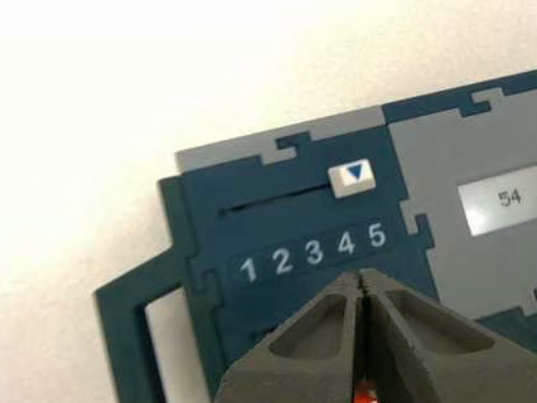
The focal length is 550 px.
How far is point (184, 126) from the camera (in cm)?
33.6
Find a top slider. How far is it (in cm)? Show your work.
Position in the image: (352, 178)
Edges: (330, 184), (371, 172)
Span in pixels = √((371 - 330)² + (184 - 172)²) = 43 px
Real span ≈ 1.9 cm
Depth = focal length · real span / span in pixels = 550 · 1.9 / 43 = 24.3 cm
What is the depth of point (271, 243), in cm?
24.4
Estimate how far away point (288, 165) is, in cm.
25.1
